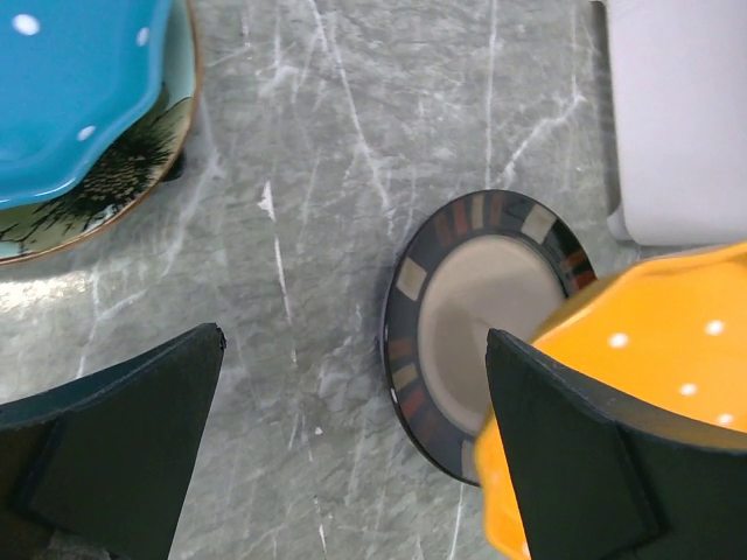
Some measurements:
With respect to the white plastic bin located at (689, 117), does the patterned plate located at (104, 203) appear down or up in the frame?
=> down
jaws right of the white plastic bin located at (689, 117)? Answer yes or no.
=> no
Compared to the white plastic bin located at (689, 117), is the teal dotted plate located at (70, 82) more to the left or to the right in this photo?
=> left
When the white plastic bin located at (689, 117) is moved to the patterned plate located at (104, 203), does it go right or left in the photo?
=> left
